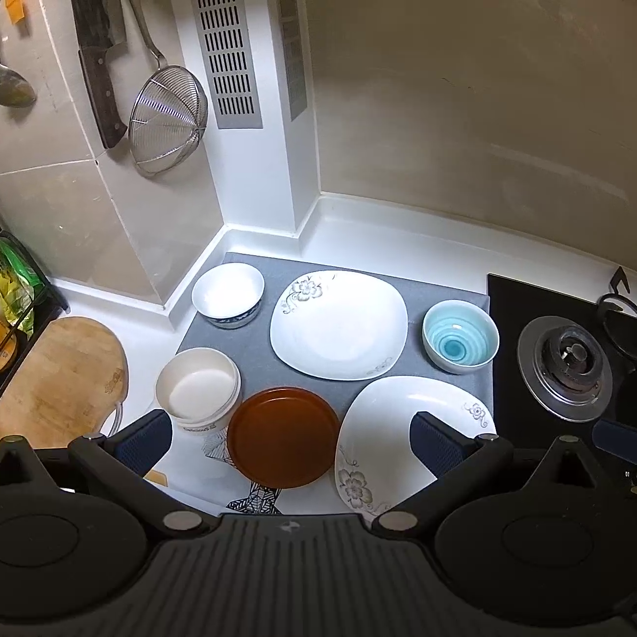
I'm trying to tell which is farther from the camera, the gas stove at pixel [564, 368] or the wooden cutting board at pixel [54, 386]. The wooden cutting board.
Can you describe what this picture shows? A black gripper reaches over a kitchen counter with dishes on a cloth, a wooden board to the left, a stove to the right, and a knife and strainer hanging on the wall.
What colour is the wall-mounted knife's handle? Dark brown
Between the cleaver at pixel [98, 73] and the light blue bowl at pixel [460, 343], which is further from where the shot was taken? The light blue bowl.
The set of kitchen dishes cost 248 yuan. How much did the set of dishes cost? 248 yuan
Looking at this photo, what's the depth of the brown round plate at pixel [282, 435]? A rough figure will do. Roughly 47 cm.
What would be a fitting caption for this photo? Bowls and plates laid out on a kitchen counter in front of a robot gripper.
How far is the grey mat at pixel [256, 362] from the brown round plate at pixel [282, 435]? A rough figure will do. Roughly 13 cm.
